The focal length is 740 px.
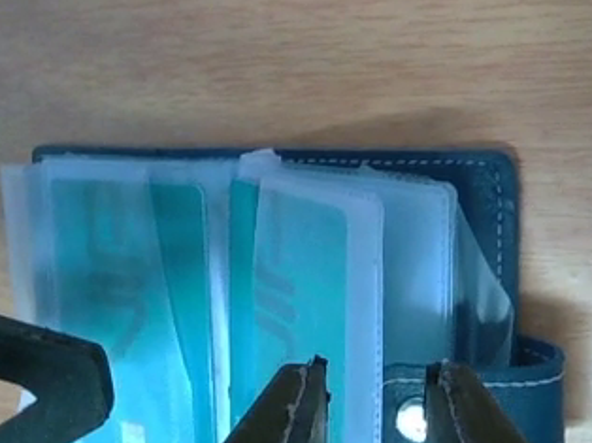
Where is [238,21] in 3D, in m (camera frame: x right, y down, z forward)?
(-0.015, -0.052, 0.191)

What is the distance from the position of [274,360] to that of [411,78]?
74 millimetres

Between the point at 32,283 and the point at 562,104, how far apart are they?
0.17 m

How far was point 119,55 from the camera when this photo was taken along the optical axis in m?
0.22

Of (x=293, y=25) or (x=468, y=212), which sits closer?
(x=468, y=212)

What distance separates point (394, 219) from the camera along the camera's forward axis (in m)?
0.16

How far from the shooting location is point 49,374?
0.525ft

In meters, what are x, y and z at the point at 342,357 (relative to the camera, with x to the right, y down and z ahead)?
(0.010, 0.028, 0.156)

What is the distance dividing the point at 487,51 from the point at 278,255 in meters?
0.07

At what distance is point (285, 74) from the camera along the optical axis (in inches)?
7.29

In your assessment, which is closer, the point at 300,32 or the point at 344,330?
the point at 344,330

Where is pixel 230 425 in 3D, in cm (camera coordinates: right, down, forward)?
(-1.7, 5.3, 20.5)

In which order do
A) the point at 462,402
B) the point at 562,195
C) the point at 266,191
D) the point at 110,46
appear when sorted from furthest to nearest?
the point at 110,46, the point at 266,191, the point at 562,195, the point at 462,402

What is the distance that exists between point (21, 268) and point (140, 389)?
7.0 cm

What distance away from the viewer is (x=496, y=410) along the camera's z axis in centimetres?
7.9

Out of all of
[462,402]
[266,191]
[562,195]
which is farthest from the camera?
[266,191]

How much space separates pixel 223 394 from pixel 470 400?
13.2cm

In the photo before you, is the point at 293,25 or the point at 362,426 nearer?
the point at 362,426

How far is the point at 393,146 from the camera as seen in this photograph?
0.562 feet

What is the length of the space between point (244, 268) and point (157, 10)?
7.7cm

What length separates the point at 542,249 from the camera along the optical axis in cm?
15.5

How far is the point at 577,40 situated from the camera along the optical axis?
0.466ft

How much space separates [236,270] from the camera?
193 mm
